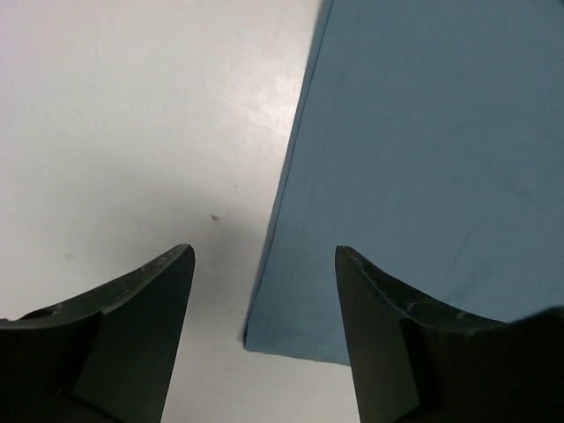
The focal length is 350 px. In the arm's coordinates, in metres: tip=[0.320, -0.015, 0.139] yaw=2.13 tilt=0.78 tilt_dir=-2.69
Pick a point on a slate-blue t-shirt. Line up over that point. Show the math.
Slate-blue t-shirt: at (423, 159)
Where the gripper would land: (253, 217)
Offset right in the image ≈ 0.137 m
Offset up in the image ≈ 0.047 m
Image right, in the arm's axes = (cos(yaw), sin(yaw)) = (cos(2.13), sin(2.13)) = (-0.531, 0.848)
Image up, in the arm's axes = (-sin(yaw), cos(yaw)) = (-0.848, -0.531)
Move = offset right × image right + offset up × image up = 0.137 × (-0.531, 0.848) + 0.047 × (-0.848, -0.531) = (-0.113, 0.091) m
Target = tip + move = (0.320, -0.015) + (-0.113, 0.091) = (0.207, 0.076) m
Length of the move = √((-0.113)² + 0.091²) = 0.145 m
Lined up to begin with (within 0.02 m)? 0.145 ≥ 0.02, so no
